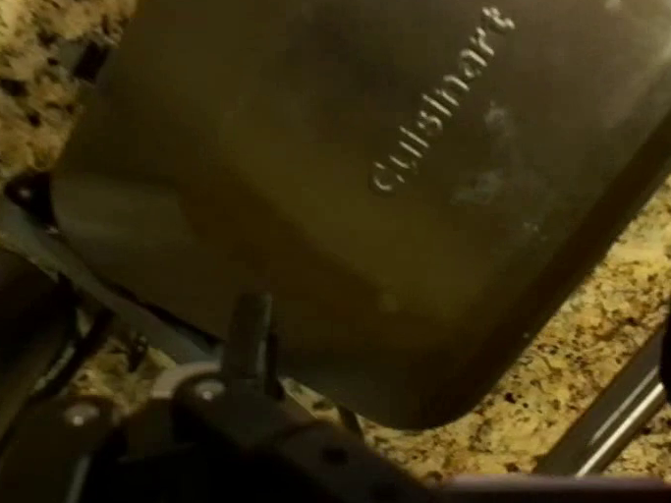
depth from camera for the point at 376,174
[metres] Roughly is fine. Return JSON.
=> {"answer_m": 0.29}
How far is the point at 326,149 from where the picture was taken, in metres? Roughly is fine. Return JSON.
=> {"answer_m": 0.28}
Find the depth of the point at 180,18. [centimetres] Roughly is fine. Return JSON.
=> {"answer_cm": 27}
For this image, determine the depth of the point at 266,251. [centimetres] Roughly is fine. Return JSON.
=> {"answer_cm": 30}
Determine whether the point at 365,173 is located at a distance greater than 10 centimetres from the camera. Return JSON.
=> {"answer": true}
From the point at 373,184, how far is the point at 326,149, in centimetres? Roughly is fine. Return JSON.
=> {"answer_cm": 2}
